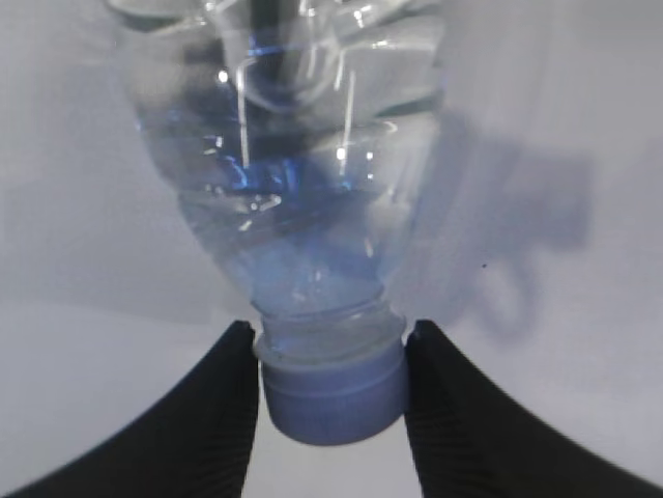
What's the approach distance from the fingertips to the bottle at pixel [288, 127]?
1.0 in

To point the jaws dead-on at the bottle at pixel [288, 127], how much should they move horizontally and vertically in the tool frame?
Left 0.4 in and up 1.8 in

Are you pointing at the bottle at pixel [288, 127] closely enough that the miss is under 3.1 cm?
No

